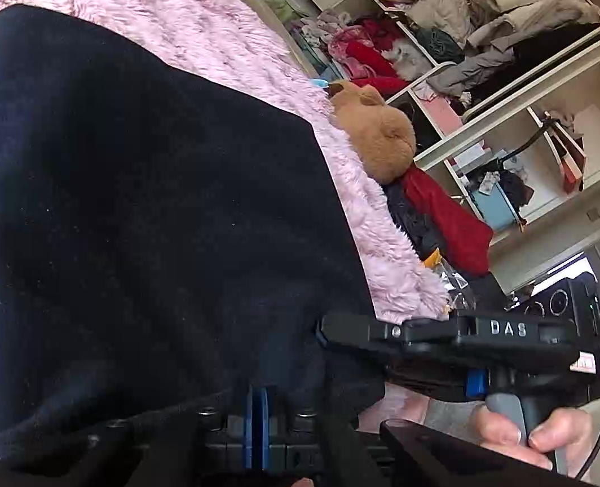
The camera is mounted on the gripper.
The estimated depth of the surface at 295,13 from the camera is 2.28 meters.
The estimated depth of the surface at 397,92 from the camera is 1.96 meters.
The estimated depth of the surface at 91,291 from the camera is 0.13 meters.
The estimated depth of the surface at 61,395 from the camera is 0.10 meters.
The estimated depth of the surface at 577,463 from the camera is 0.18 meters.
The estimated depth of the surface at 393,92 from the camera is 1.96 meters.
